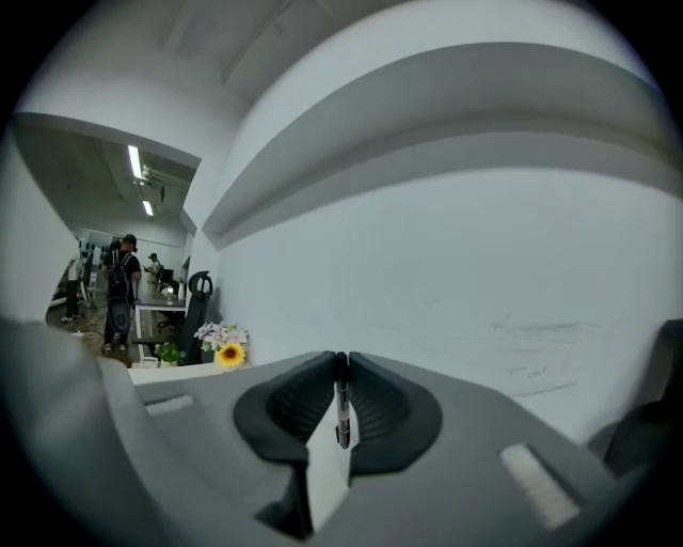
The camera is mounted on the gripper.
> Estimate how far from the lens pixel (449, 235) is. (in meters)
0.235 m.
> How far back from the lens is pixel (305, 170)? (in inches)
18.4 in.
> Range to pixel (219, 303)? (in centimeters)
90.5 cm.
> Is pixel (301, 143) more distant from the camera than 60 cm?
No.
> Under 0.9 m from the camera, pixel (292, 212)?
Yes.
